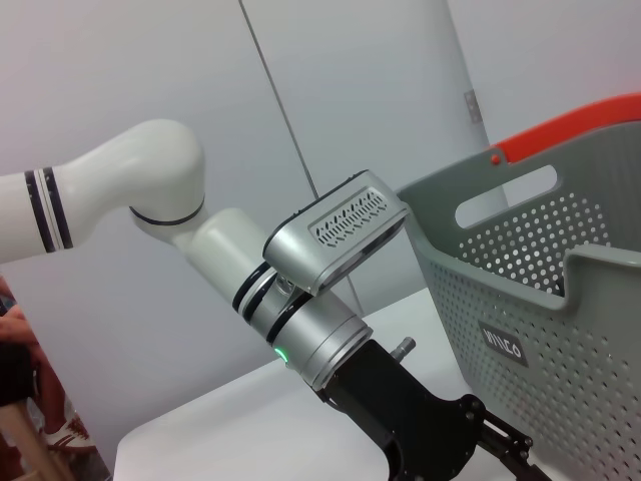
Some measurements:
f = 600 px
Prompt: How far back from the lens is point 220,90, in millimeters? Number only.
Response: 759

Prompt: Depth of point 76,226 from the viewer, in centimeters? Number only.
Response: 44.4

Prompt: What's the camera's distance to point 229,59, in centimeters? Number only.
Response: 75.3

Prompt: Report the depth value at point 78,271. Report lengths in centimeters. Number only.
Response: 77.0

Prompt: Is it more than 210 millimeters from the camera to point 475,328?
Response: yep

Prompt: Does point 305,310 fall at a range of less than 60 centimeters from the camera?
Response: yep

